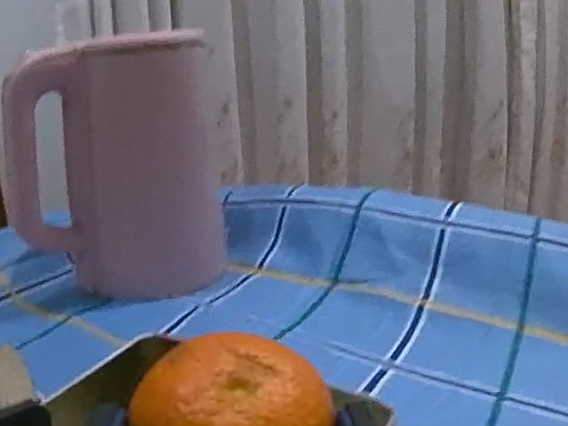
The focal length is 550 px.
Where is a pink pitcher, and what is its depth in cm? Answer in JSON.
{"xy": [146, 213], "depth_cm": 43.1}
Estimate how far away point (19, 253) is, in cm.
49.6
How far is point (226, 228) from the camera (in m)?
0.54
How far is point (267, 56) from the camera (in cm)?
106.5
